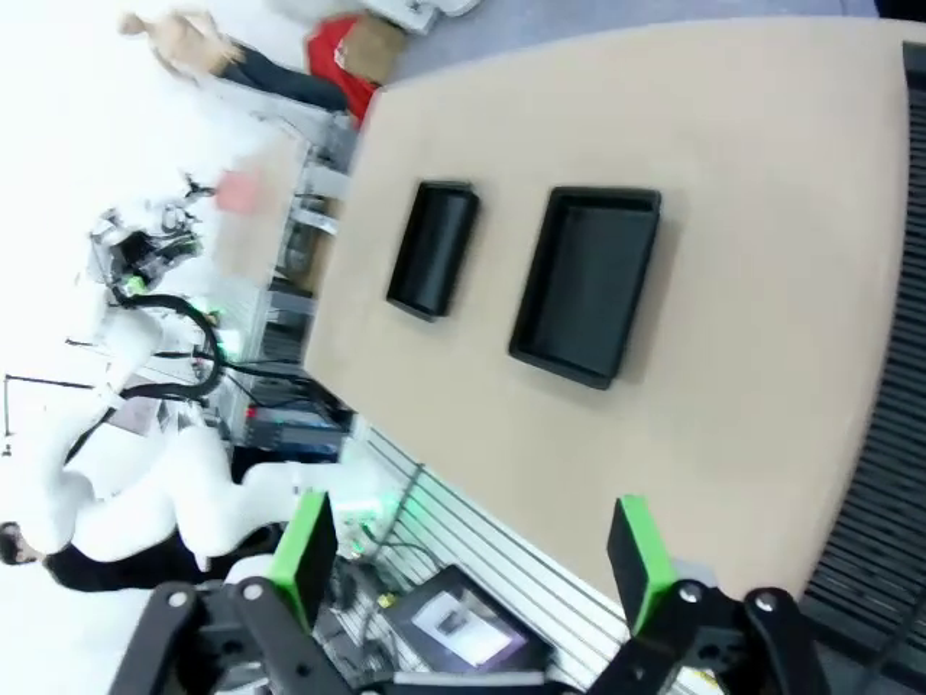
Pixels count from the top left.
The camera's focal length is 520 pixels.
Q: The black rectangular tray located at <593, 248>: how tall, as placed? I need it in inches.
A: I'd say 1.2 in.
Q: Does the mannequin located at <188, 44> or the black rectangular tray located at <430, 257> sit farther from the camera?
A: I'd go with the mannequin.
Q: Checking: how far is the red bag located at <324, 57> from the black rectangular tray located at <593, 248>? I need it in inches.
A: 119.3 in
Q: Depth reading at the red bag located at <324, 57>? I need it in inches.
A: It's roughly 108.4 in from the lens.
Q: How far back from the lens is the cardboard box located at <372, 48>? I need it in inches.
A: 107.0 in from the camera.
